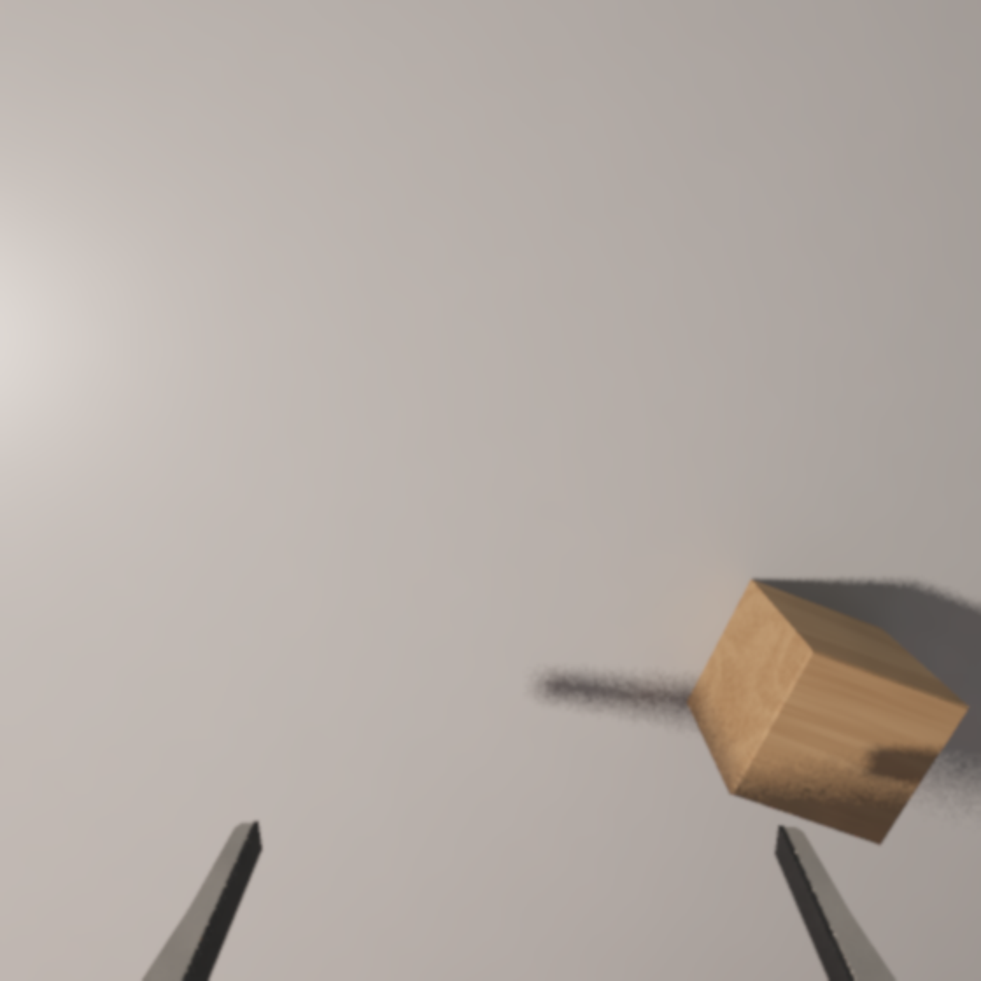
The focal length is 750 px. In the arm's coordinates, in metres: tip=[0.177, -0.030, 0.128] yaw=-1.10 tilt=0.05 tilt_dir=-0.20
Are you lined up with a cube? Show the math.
Cube: at (820, 713)
Going straight down, the gripper lands at: (507, 668)
Offset right in the picture ≈ 0.057 m
Offset up in the picture ≈ 0.009 m (as if seen from straight overhead; perspective puts the point's pixel below the landing spot)
Picture right, in the arm's axes = (cos(yaw), sin(yaw)) = (cos(-1.10), sin(-1.10)) = (0.454, -0.891)
Picture up, in the arm's axes = (-sin(yaw), cos(yaw)) = (0.891, 0.454)
Move = offset right × picture right + offset up × picture up = 0.057 × (0.454, -0.891) + 0.009 × (0.891, 0.454) = (0.034, -0.047) m
Goal = tip + move = (0.177, -0.030) + (0.034, -0.047) = (0.211, -0.077) m
Length of the move = √(0.034² + (-0.047)²) = 0.058 m
Lined up (within 0.02 m)? 0.058 ≥ 0.02, so no
